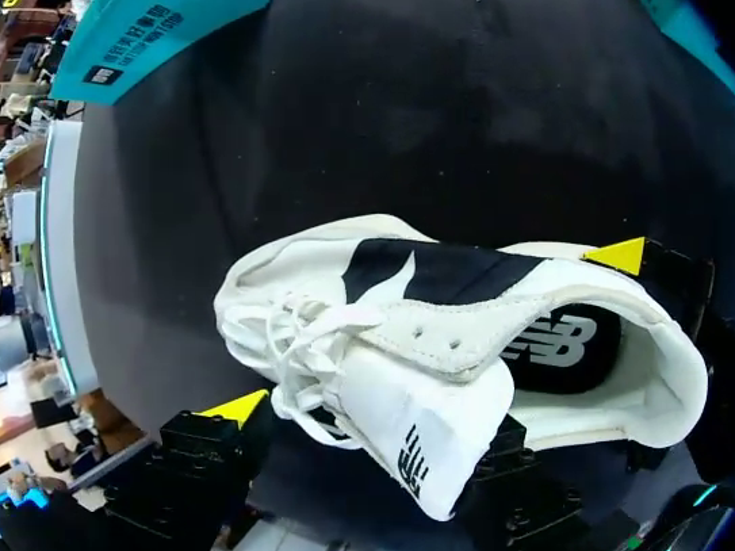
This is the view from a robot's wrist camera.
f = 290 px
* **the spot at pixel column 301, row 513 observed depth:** 27.8 cm
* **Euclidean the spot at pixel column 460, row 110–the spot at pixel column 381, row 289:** 13.6 cm
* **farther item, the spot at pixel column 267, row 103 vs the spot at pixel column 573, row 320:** the spot at pixel column 267, row 103
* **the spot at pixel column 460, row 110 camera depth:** 16.3 cm
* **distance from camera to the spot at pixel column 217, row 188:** 22.9 cm
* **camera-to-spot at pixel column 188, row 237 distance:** 25.0 cm
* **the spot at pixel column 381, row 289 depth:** 12.4 cm
